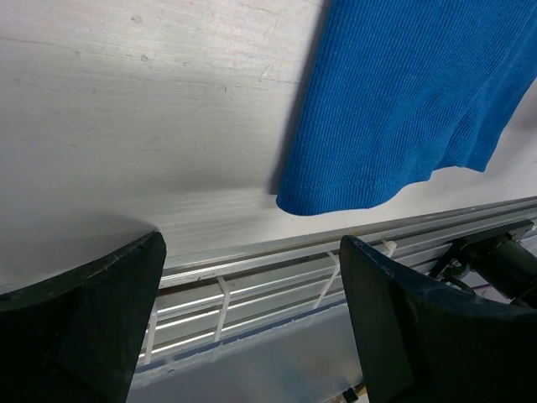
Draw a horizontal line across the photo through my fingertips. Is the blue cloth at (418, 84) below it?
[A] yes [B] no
B
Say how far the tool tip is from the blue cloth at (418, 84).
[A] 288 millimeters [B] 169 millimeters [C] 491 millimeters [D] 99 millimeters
D
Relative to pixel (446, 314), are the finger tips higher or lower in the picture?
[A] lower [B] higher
B
